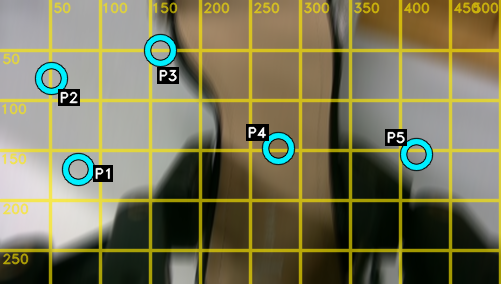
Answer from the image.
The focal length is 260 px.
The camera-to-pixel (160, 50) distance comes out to 7.4 inches.
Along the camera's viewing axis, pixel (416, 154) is 5.7 inches out.
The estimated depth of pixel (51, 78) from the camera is 7.9 inches.
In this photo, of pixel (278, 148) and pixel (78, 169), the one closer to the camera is pixel (278, 148).
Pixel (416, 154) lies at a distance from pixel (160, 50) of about 7.2 inches.
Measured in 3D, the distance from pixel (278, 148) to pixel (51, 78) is 8.0 inches.
